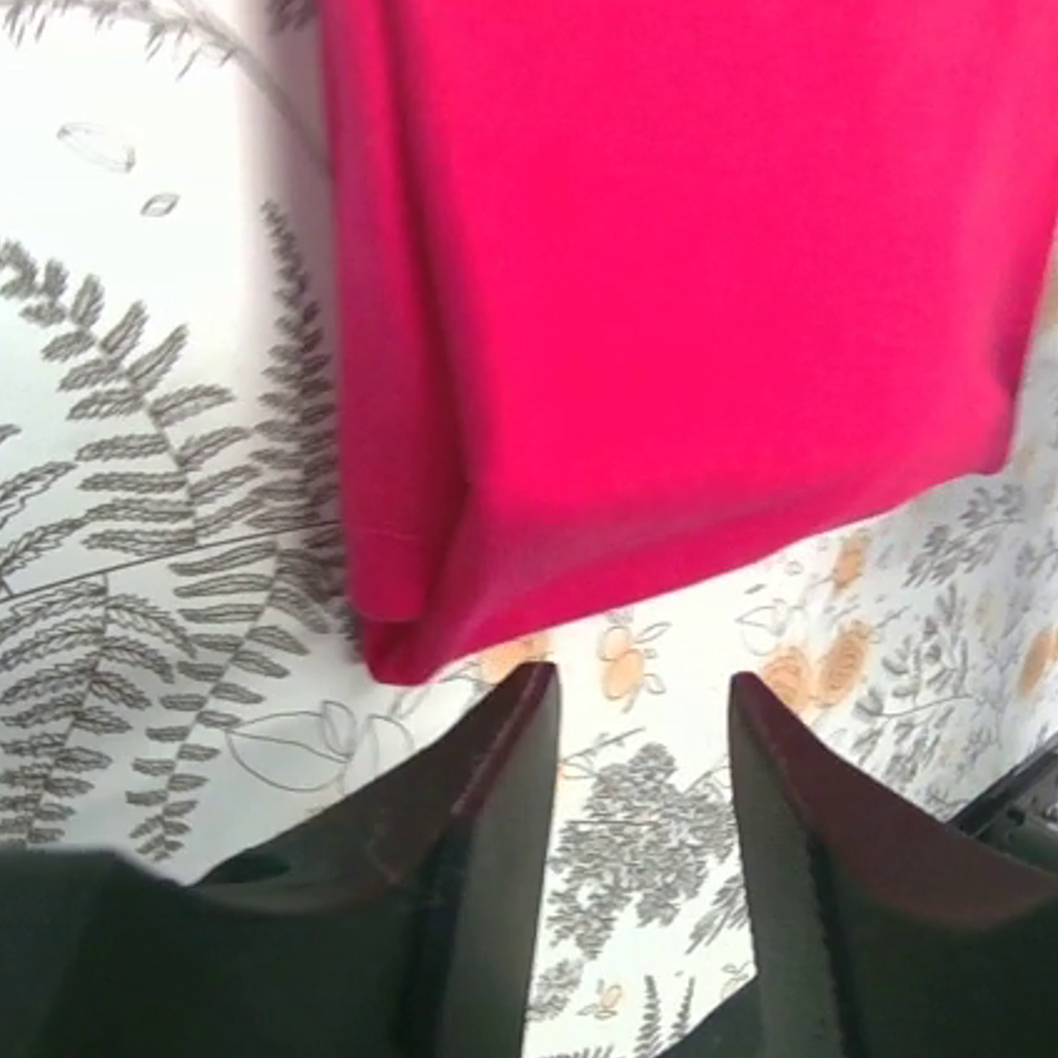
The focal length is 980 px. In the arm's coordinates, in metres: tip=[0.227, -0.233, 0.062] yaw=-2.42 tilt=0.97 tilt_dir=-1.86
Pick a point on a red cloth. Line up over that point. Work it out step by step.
Red cloth: at (694, 233)
Going straight down, the gripper lands at: (496, 631)
Error right in the picture ≈ 0.038 m
Error up in the picture ≈ 0.063 m
Picture right, in the arm's axes = (cos(yaw), sin(yaw)) = (cos(-2.42), sin(-2.42)) = (-0.751, -0.661)
Picture up, in the arm's axes = (-sin(yaw), cos(yaw)) = (0.661, -0.751)
Move = error right · picture right + error up · picture up = 0.038 · (-0.751, -0.661) + 0.063 · (0.661, -0.751) = (0.013, -0.072) m
Target = tip + move = (0.227, -0.233) + (0.013, -0.072) = (0.240, -0.305) m
Distance to move = √(0.013² + (-0.072)²) = 0.073 m
Lined up to begin with (within 0.02 m)? 0.073 ≥ 0.02, so no
